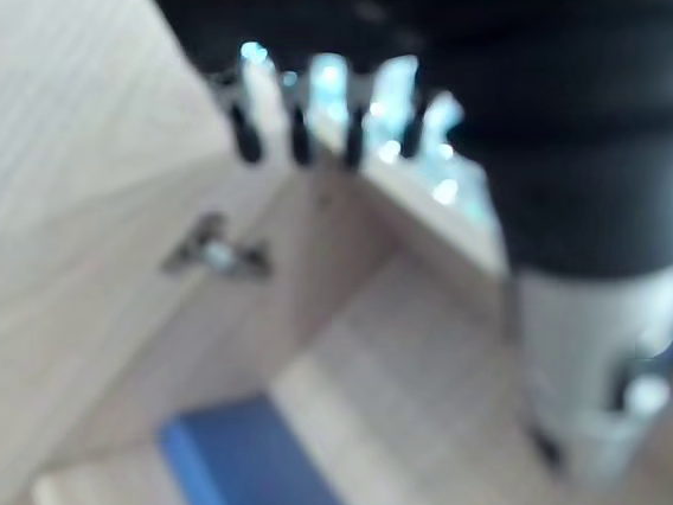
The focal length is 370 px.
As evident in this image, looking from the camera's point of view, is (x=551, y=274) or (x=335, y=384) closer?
(x=551, y=274)

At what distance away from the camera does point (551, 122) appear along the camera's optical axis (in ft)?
0.26

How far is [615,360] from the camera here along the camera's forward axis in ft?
0.38

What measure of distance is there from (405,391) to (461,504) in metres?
0.14

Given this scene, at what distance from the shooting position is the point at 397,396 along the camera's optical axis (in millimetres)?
468

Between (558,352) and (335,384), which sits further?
(335,384)

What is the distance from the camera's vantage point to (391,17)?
2.90 inches

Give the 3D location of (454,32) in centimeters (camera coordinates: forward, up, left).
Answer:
(7.9, 4.4, -2.4)

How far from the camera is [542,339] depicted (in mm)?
126

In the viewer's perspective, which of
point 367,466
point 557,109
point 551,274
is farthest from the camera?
point 367,466

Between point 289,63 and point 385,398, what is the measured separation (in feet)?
1.48

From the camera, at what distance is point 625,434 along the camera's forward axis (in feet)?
0.45

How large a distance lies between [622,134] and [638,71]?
0.01 metres

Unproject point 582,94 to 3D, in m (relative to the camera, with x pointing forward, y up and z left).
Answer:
(0.074, 0.030, -0.047)

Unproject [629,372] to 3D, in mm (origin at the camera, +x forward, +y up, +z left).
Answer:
(119, -40, -97)

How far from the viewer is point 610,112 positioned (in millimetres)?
74

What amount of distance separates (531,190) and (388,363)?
42.6 centimetres

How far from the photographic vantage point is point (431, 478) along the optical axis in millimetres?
424

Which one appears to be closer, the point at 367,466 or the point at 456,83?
the point at 456,83

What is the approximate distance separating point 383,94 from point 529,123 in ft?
0.47

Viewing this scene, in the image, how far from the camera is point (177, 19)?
0.297 feet

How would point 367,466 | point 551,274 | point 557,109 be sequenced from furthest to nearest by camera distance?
point 367,466 → point 551,274 → point 557,109

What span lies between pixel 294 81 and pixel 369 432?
0.45 m
